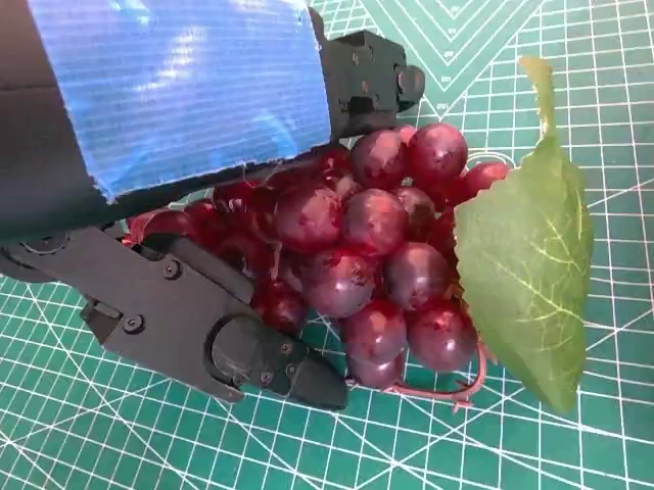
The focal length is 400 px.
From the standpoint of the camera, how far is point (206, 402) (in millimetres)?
145

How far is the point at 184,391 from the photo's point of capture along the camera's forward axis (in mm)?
150

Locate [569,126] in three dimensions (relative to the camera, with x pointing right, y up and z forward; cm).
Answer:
(9.4, 4.7, 15.3)

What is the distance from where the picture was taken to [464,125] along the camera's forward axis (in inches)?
6.75

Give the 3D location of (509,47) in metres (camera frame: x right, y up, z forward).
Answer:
(0.085, 0.093, 0.185)

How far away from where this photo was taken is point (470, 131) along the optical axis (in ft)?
0.553

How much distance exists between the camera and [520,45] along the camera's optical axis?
18.3 centimetres

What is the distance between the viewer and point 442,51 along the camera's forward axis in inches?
7.78

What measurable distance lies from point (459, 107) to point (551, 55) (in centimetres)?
4.5

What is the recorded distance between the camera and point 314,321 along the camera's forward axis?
15.0 cm

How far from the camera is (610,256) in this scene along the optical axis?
12.7 cm
